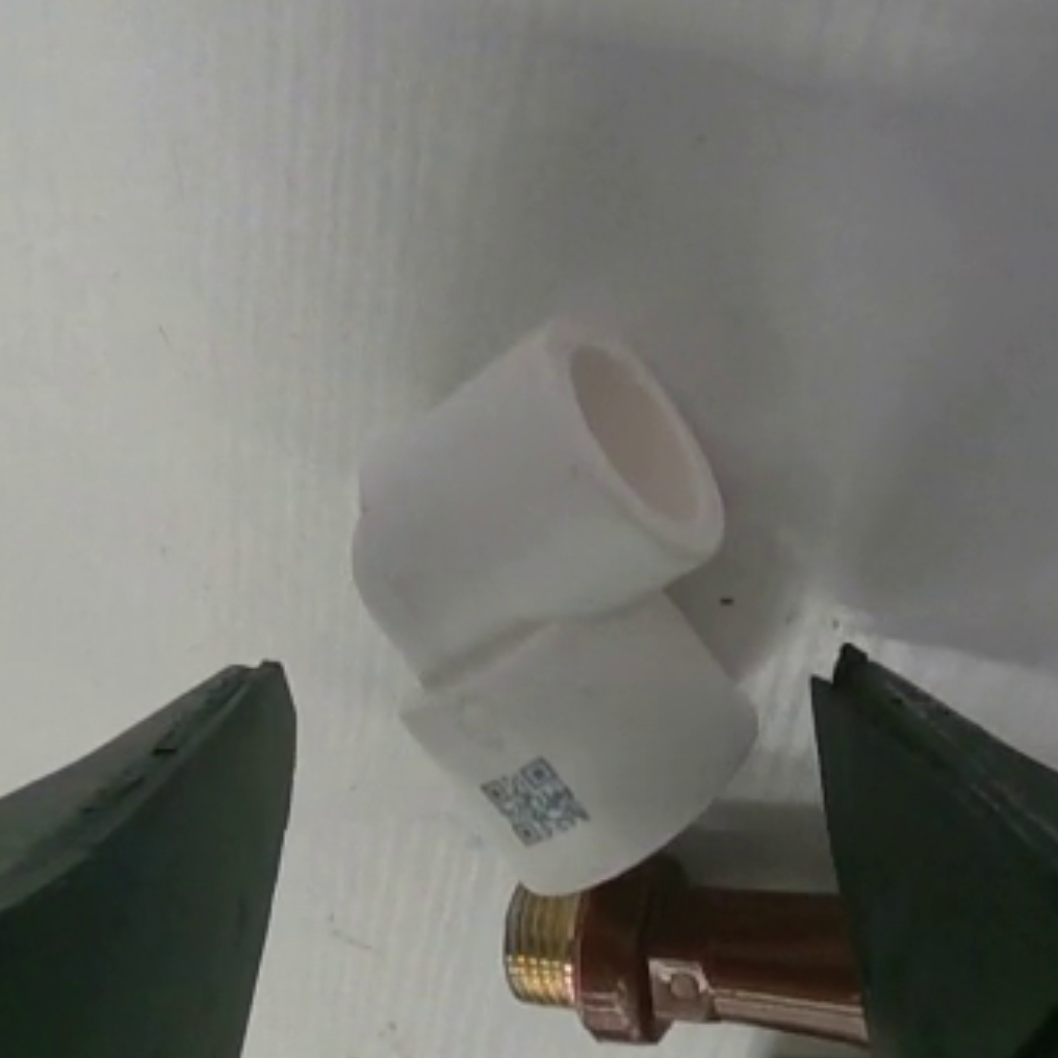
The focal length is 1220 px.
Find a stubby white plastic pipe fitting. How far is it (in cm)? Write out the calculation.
Location: (535, 513)
Edges: (436, 409), (702, 809)
Size in pixels = √((702 − 436)² + (809 − 409)²) = 480 px
Real size ≈ 5.8 cm
Distance from the camera = focal length × real size / size in pixels = 1220 × 5.8 / 480 = 14.7 cm
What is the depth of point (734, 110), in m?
0.143
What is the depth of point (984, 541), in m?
0.154
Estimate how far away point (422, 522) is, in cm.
14.5
